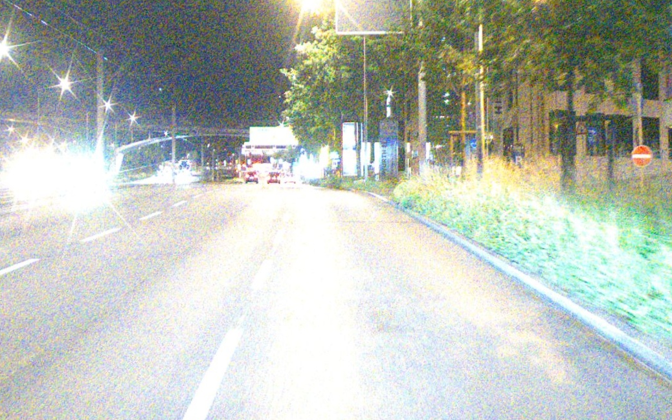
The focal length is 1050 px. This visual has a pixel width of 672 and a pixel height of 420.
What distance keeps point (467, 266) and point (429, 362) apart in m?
6.99

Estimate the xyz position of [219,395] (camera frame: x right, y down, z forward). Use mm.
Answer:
(-741, 1124, 6761)

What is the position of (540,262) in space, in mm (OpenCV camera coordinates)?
(2500, 612, 12779)

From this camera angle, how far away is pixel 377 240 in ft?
62.7

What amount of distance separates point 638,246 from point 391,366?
155 inches

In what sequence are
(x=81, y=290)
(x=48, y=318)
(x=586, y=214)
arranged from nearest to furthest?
(x=48, y=318)
(x=81, y=290)
(x=586, y=214)

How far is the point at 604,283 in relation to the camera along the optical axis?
405 inches

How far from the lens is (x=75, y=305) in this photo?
34.7 feet

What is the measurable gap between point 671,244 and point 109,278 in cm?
682

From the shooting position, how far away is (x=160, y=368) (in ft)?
24.7

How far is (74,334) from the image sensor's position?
8.86m

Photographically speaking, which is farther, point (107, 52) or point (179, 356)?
point (107, 52)

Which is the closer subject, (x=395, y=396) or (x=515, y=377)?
(x=395, y=396)

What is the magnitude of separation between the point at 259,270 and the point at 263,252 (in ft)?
8.28

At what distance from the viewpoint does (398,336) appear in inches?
352

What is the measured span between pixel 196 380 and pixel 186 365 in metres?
0.50

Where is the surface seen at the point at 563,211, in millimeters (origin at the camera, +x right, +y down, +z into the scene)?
(2952, 12, 13512)

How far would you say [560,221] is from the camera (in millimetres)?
13117

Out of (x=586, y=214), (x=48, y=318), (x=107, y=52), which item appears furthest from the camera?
(x=107, y=52)

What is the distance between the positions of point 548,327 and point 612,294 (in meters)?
0.84

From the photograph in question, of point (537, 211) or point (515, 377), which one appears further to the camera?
point (537, 211)

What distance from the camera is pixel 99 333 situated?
29.4ft

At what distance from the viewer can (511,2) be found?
56.0ft
